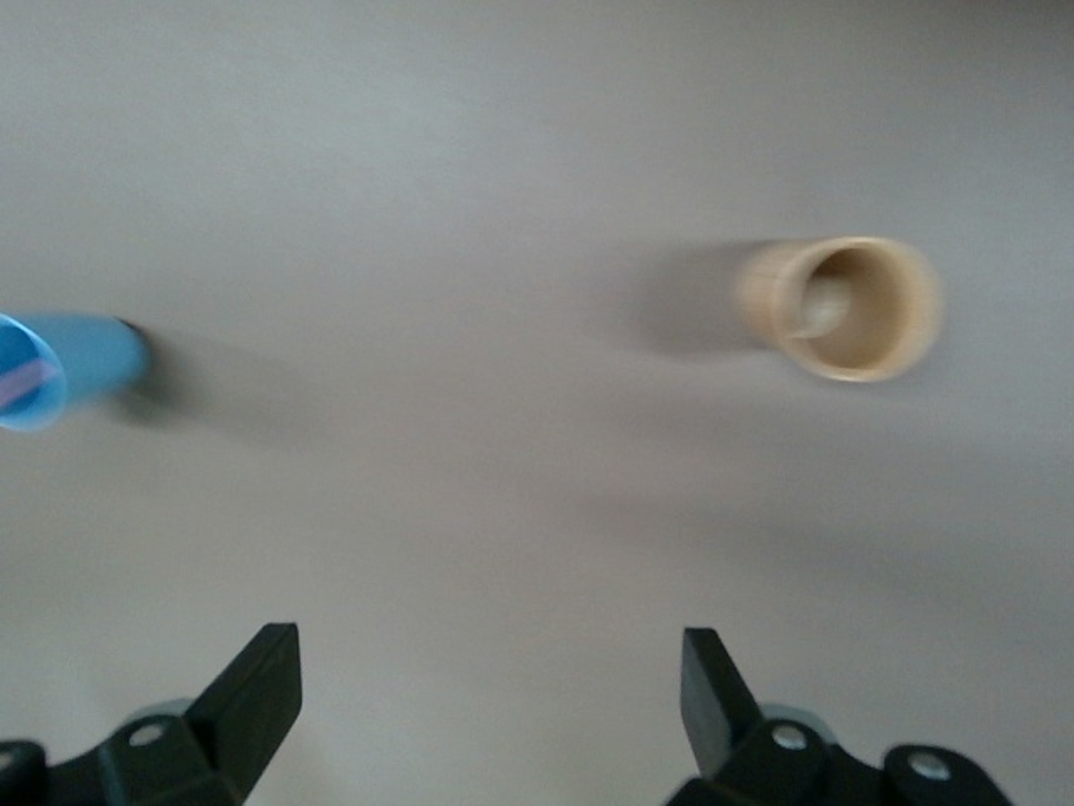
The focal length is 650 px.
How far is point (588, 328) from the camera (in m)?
0.506
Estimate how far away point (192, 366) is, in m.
0.544
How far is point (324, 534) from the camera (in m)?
0.570
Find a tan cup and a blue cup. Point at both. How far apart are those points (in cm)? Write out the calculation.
Tan cup: at (851, 306), depth ≈ 44.7 cm
Blue cup: at (61, 360), depth ≈ 45.3 cm
Difference in the image plane ≈ 55.4 cm
Depth difference = 45.3 - 44.7 = 0.6 cm
Distance = √(difference in the image plane² + depth difference²) = √(55.4² + 0.6²) = 55.4 cm
